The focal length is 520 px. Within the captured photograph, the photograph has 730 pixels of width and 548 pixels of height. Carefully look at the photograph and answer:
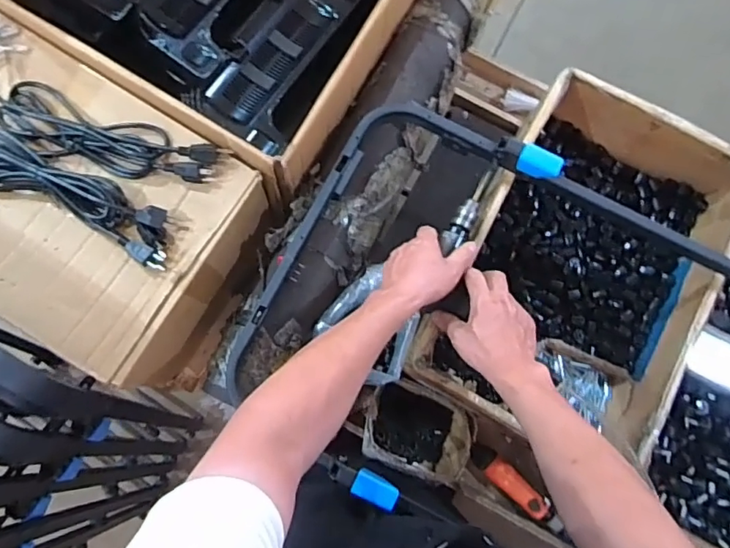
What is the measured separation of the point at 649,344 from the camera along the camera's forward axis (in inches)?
33.79

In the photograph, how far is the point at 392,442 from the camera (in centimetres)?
88.1

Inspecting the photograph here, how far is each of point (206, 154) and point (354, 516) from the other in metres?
0.498

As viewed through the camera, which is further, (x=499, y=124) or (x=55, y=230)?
(x=499, y=124)

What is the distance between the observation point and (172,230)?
0.684 m

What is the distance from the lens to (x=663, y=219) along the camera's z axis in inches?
36.02

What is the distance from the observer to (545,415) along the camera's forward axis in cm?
57.0

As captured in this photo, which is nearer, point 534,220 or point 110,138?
point 110,138

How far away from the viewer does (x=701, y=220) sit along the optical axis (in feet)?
2.931

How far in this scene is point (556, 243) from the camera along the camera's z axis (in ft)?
2.999

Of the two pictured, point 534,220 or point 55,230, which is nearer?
point 55,230

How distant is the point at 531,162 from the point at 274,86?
1.339ft

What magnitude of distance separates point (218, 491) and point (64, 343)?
0.388 meters

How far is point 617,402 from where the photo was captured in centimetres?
82.9

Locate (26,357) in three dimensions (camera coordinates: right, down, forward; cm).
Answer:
(-37.6, 9.3, 56.7)

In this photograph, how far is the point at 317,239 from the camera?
73.6 centimetres

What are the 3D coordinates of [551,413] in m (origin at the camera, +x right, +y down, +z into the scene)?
(0.200, 0.150, 0.569)

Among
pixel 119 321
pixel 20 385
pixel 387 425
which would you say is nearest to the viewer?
pixel 20 385

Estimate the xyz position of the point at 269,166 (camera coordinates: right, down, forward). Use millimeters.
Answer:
(-125, -139, 674)

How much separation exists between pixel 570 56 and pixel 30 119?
5.472 feet

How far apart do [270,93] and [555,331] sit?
1.975ft

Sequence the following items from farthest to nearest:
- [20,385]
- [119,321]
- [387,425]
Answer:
1. [387,425]
2. [119,321]
3. [20,385]

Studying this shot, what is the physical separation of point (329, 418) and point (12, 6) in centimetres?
70.1
